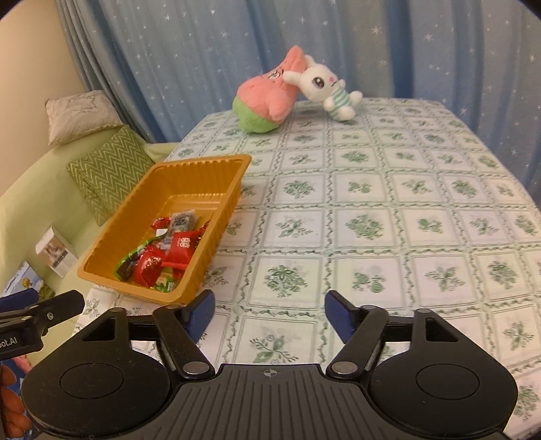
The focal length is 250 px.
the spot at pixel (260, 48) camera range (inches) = 31
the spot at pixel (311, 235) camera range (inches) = 14
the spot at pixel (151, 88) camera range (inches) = 42
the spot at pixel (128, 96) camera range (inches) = 43
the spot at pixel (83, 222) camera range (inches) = 42
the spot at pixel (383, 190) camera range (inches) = 15
